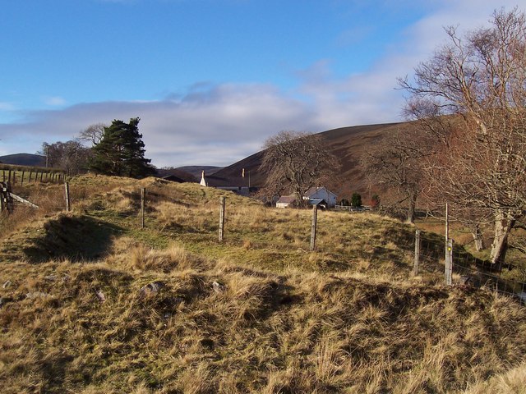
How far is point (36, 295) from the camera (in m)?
5.68
